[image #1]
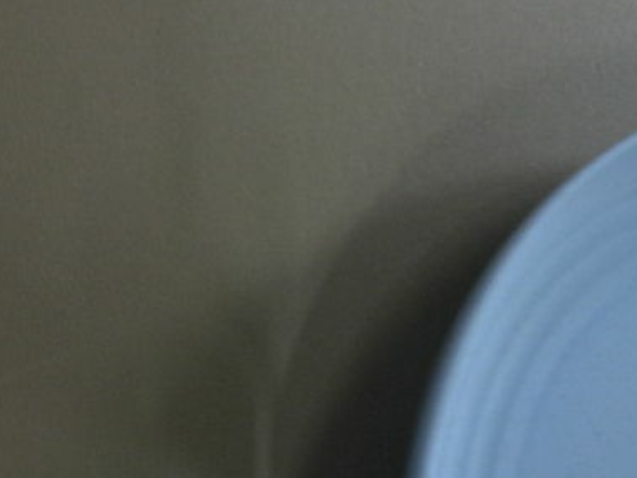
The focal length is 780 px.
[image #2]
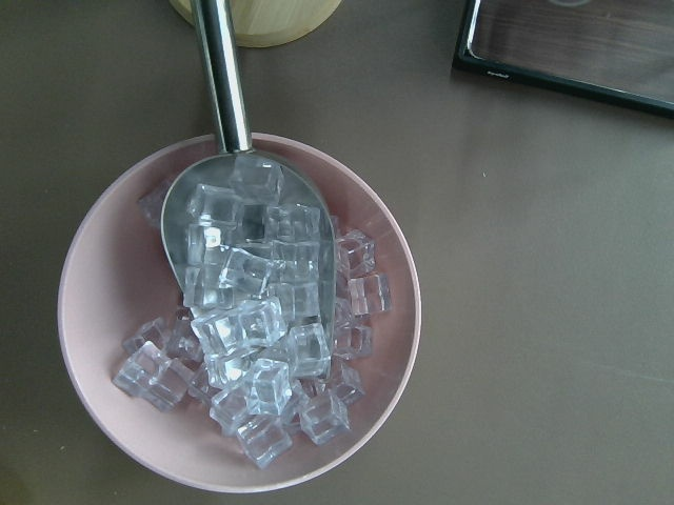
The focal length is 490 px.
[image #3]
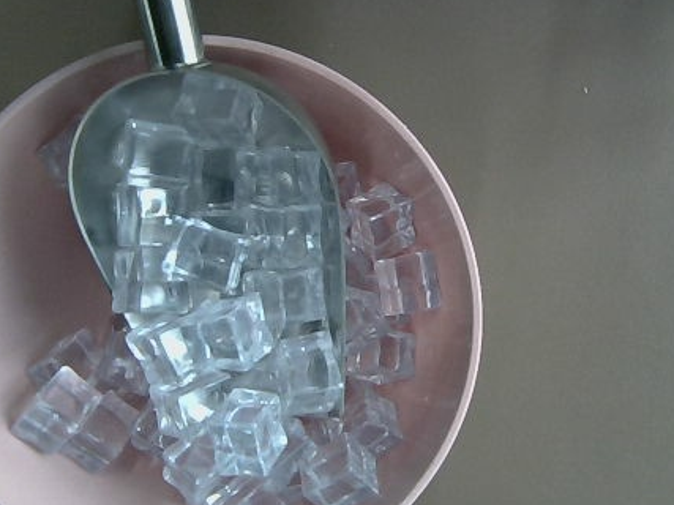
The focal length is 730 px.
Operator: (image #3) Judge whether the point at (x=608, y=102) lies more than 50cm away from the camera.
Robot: nope
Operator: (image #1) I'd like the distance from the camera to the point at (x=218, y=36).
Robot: 17cm
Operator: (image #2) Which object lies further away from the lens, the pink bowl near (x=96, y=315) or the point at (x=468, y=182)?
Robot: the point at (x=468, y=182)
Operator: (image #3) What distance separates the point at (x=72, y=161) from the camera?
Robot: 26cm
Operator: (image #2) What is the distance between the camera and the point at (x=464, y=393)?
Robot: 37cm
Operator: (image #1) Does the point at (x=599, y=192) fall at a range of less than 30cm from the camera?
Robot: yep
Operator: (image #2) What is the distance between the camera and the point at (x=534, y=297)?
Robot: 37cm
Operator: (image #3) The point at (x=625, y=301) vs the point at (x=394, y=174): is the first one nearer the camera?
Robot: nope
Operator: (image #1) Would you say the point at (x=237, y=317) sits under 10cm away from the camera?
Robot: nope
